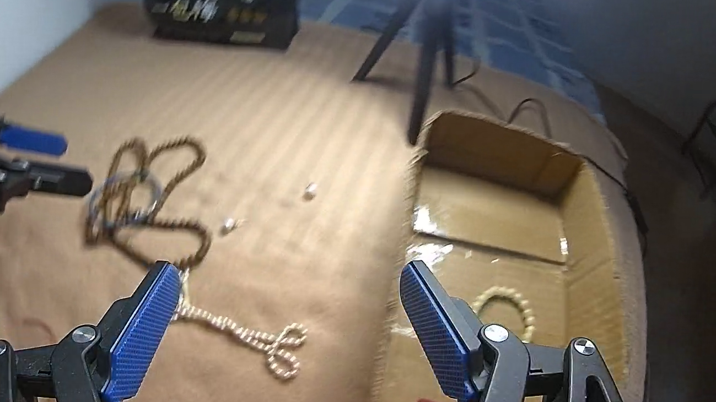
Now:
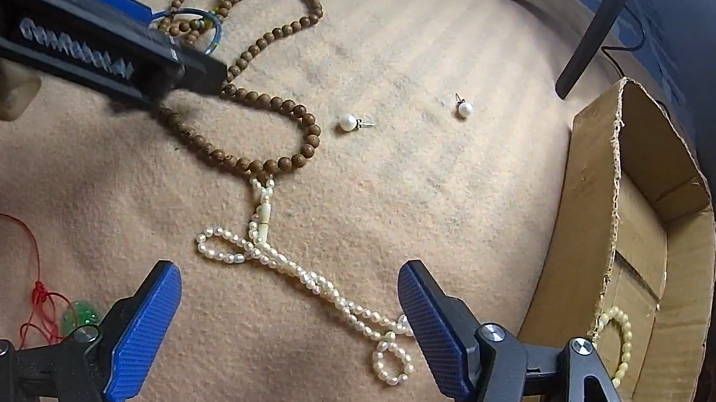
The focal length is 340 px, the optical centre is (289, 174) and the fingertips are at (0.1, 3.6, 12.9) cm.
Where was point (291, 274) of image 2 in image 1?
[207, 320]
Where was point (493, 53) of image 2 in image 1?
[341, 137]
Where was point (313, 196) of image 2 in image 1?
[213, 273]
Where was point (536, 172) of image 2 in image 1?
[381, 213]
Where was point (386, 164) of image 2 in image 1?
[256, 244]
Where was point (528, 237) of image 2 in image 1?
[378, 261]
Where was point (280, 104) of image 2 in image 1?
[186, 222]
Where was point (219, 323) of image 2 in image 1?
[169, 358]
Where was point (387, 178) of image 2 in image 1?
[257, 252]
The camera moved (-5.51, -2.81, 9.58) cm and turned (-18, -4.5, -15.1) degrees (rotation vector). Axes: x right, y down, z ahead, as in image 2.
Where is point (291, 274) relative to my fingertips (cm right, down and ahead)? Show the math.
In image 1: (207, 320)
Lens distortion: too large to triangulate
Depth by eye ≈ 13.9 cm
Right of the camera = (x − centre x) × depth ÷ focal length = (291 − 289) × 13.9 ÷ 340 = 0.1 cm
Down from the camera = (y − centre y) × depth ÷ focal length = (274 − 174) × 13.9 ÷ 340 = 4.1 cm
Offset = (right, down, depth) − fingertips = (0.1, 4.1, 13.9) − (0.1, 3.6, 12.9) = (0.0, 0.5, 1.0) cm
Between the fingers? maybe
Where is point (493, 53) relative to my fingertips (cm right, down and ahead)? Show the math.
In image 1: (341, 137)
Lens distortion: too large to triangulate
Depth by eye ≈ 20.6 cm
Right of the camera ≈ 15.0 cm
Down from the camera ≈ -8.9 cm
Offset = (right, down, depth) − fingertips = (15.0, -8.9, 20.6) − (0.1, 3.6, 12.9) = (14.9, -12.5, 7.7) cm
Between the fingers? no
